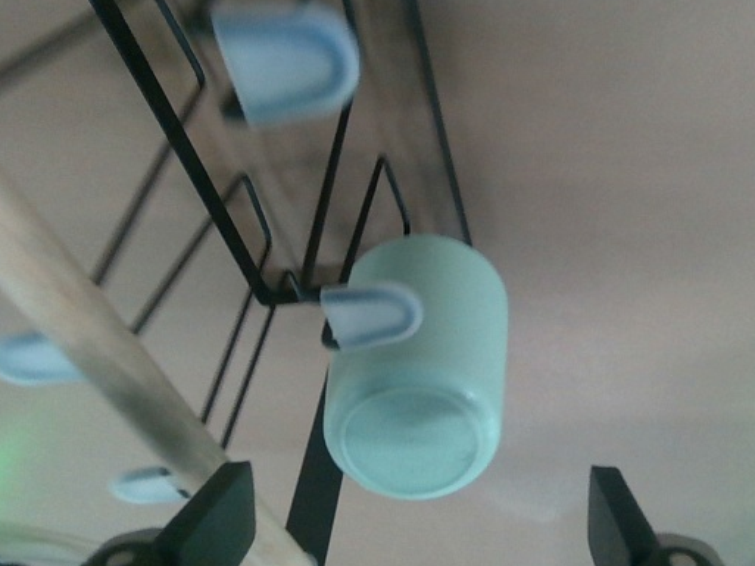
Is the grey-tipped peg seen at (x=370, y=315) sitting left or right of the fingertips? left
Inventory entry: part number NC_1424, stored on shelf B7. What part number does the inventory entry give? NC_1424
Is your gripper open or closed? Your gripper is open, with its two dark fingers spread apart.
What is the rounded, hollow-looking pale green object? It is a mint green cup.
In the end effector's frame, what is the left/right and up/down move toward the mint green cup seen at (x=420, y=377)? 0.00 meters left, 0.02 meters up
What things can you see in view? A mint green cup, a black wire rack with pale blue tips, a light-coloured rod and dark gripper fingers.
